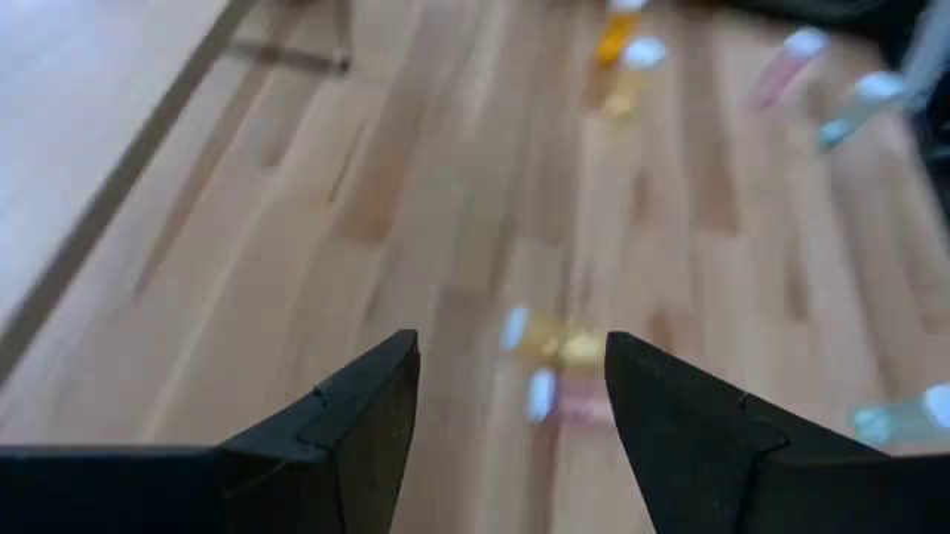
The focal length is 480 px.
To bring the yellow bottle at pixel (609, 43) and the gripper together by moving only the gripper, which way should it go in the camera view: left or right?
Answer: right
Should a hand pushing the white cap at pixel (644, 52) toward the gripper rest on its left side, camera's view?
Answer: no
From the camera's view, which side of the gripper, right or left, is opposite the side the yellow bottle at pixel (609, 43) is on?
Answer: left
